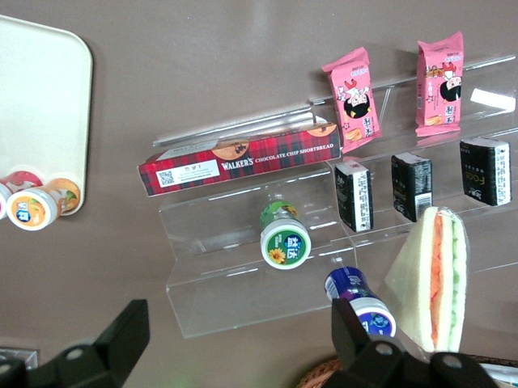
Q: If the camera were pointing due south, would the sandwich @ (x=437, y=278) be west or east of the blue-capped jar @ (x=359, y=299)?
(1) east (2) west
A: 2
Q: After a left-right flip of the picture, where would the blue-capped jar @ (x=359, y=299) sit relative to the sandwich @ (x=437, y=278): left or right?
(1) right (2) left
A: 1
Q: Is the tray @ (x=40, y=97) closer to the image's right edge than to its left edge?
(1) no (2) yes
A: 1
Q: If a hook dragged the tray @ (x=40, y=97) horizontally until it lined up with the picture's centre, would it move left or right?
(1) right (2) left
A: 1
